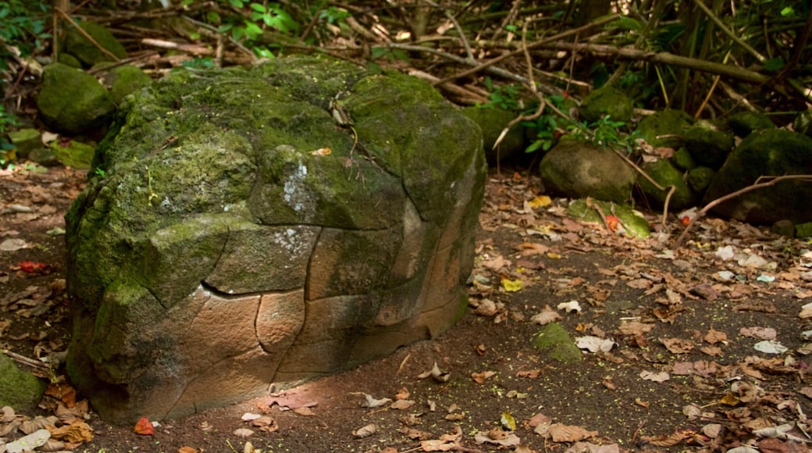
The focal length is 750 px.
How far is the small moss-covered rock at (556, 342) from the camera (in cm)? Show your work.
Opposite edges: (544, 326), (579, 362)
True size ≈ 25.6 cm
Size in pixels = √((579 - 544)² + (362 - 326)²) = 50 px
Depth = focal length · true size / size in pixels = 750 · 25.6 / 50 = 384.0 cm
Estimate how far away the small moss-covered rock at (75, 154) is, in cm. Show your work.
Opposite edges: (49, 145), (93, 156)
True size ≈ 36.8 cm
Size in pixels = √((93 - 49)² + (156 - 145)²) = 45 px
Depth = focal length · true size / size in pixels = 750 · 36.8 / 45 = 613.3 cm
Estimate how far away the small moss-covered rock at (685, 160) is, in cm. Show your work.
Opposite edges: (676, 149), (689, 170)
True size ≈ 20.2 cm
Size in pixels = √((689 - 676)² + (170 - 149)²) = 25 px
Depth = focal length · true size / size in pixels = 750 · 20.2 / 25 = 606.0 cm
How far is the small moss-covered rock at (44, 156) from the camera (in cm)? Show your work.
Opposite edges: (29, 152), (60, 164)
True size ≈ 26.0 cm
Size in pixels = √((60 - 29)² + (164 - 152)²) = 33 px
Depth = focal length · true size / size in pixels = 750 · 26.0 / 33 = 590.9 cm
